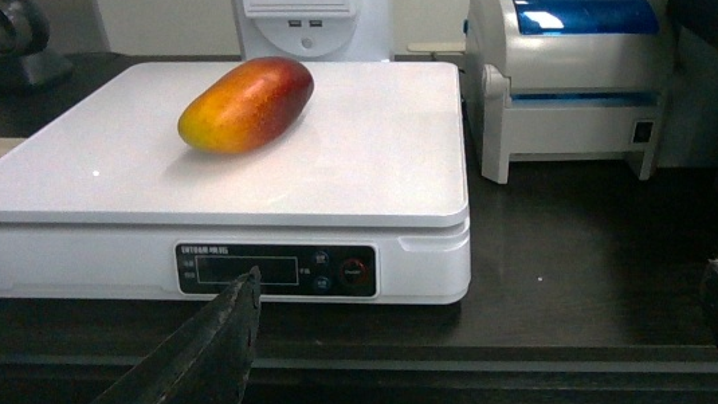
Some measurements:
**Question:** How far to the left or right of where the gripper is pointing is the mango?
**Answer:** I need to move sideways to line up with the mango, and the move is 14.1 centimeters to the left.

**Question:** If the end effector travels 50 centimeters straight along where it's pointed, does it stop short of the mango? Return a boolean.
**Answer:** false

